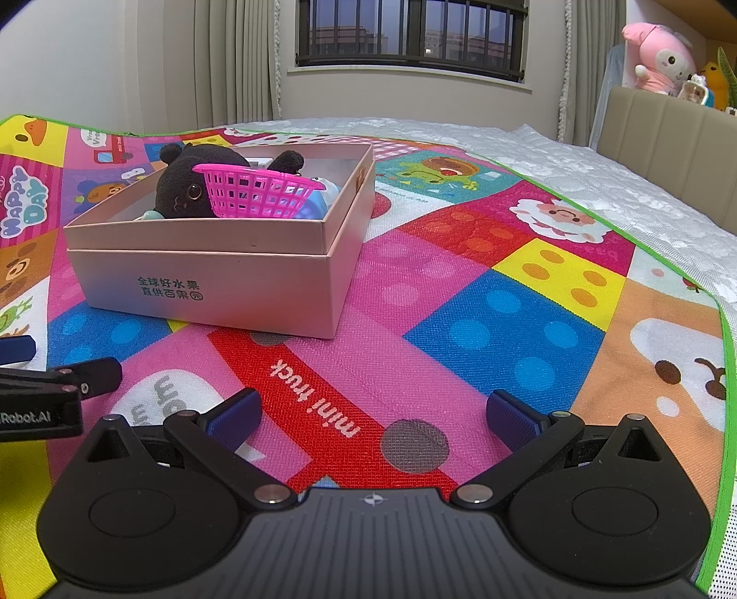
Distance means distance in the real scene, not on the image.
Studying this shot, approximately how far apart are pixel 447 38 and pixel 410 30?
0.745 ft

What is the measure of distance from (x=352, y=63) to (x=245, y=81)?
2.085 feet

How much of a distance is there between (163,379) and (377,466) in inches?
4.59

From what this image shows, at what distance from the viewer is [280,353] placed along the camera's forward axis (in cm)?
17.3

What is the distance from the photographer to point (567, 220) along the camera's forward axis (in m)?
0.344

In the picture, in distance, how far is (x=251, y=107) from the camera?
1.662m

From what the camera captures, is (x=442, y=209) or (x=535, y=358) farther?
(x=442, y=209)

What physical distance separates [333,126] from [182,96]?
4.442 feet

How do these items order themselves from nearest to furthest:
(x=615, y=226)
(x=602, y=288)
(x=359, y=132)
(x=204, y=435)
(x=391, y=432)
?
(x=204, y=435) < (x=391, y=432) < (x=602, y=288) < (x=615, y=226) < (x=359, y=132)

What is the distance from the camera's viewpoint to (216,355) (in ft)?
0.554

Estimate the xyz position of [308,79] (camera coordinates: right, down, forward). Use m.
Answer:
(-0.391, -1.357, 1.674)

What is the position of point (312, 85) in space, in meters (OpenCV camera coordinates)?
(-0.370, -1.323, 1.697)

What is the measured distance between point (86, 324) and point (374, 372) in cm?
20.6

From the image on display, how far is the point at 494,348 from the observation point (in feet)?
0.585

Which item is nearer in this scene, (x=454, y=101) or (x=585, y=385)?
(x=585, y=385)

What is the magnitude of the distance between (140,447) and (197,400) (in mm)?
88

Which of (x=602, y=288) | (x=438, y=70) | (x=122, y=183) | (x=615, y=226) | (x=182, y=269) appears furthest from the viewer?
(x=438, y=70)

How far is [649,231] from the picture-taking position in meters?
0.373

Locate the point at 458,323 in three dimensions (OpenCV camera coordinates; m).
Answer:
(0.048, 0.008, 0.194)

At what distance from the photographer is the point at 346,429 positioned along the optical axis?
13.8 centimetres

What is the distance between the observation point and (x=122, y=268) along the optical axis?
168 mm

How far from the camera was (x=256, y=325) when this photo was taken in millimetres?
182

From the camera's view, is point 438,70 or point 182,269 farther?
point 438,70
